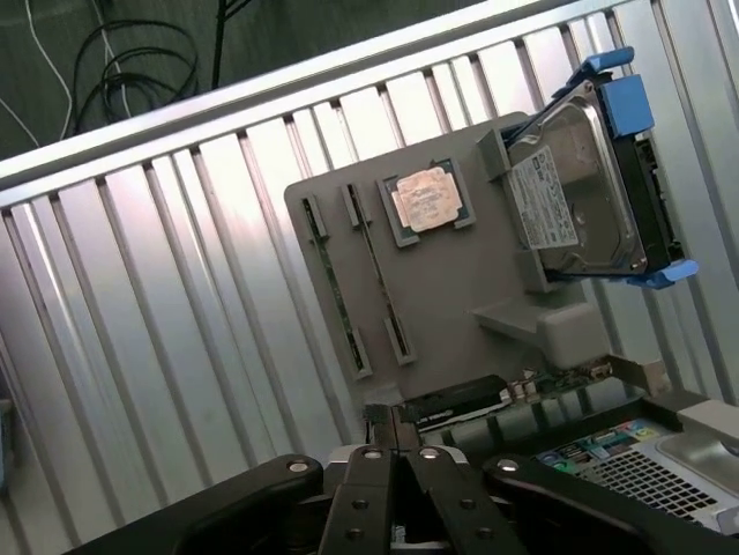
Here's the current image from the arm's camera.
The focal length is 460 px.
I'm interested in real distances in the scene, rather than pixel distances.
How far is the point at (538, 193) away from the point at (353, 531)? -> It's about 27.2 centimeters.
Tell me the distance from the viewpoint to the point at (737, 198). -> Roughly 38.0 centimeters from the viewpoint.
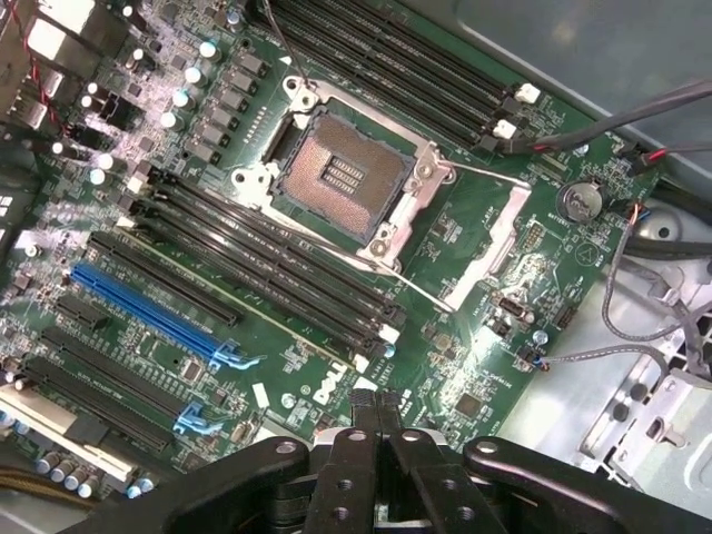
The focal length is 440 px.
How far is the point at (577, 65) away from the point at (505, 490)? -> It's about 18.8 centimeters.
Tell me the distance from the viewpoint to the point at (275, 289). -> Roughly 23.5 centimeters from the viewpoint.
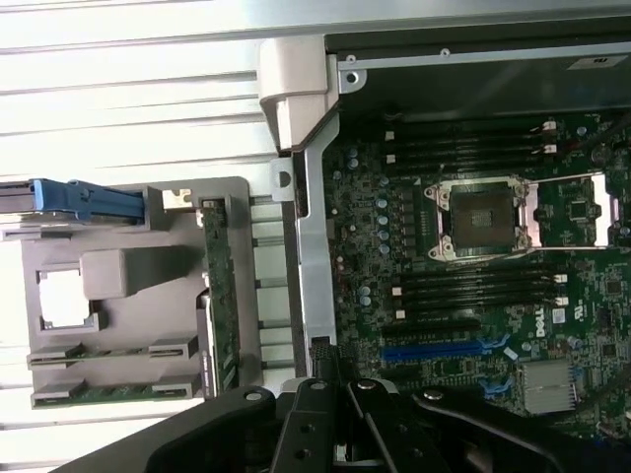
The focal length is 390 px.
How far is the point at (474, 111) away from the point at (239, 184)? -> It's about 22.2 centimeters.
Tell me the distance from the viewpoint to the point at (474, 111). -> Roughly 33.8 centimeters from the viewpoint.
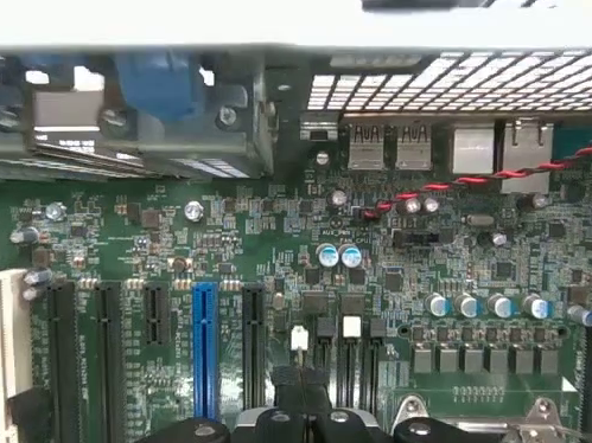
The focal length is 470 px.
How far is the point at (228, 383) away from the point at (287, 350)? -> It's about 3.0 centimeters.
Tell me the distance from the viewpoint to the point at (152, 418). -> Roughly 19.8 centimeters from the viewpoint.
